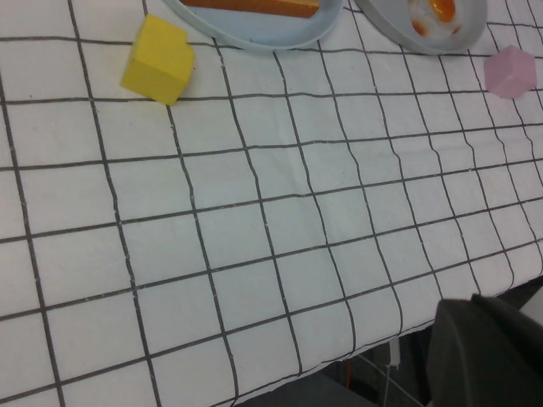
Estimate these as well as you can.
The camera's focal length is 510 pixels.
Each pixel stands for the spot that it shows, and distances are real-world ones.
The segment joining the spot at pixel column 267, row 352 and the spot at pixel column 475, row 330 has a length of 23.6 centimeters.
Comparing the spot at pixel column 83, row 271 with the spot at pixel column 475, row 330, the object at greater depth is the spot at pixel column 83, row 271.
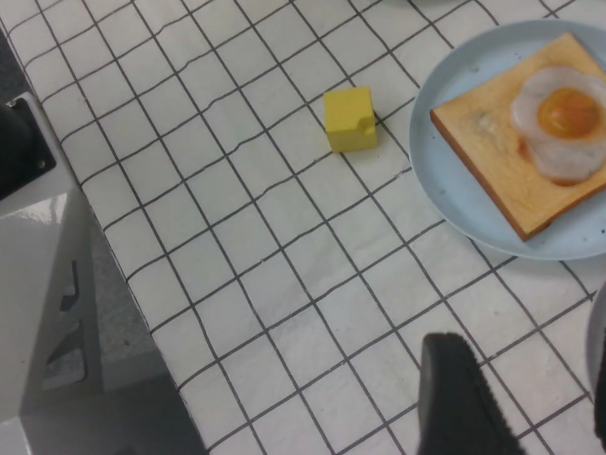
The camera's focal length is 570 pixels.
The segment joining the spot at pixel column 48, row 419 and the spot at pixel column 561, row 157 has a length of 46.0 centimeters.
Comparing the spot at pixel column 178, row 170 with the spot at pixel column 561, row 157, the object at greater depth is the spot at pixel column 178, row 170.
